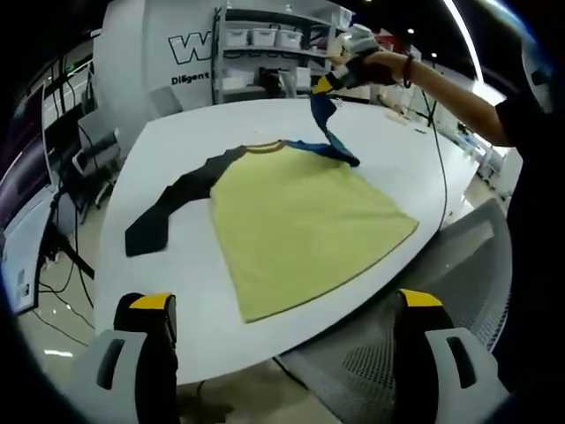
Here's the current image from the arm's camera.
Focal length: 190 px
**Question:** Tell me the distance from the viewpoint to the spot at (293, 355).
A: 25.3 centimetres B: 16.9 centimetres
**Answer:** B

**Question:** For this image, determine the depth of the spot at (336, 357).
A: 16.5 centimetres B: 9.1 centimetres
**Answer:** A

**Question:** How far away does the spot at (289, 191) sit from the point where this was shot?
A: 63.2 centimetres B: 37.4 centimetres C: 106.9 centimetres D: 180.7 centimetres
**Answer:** B

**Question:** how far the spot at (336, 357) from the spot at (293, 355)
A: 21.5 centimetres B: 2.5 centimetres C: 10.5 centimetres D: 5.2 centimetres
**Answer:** D

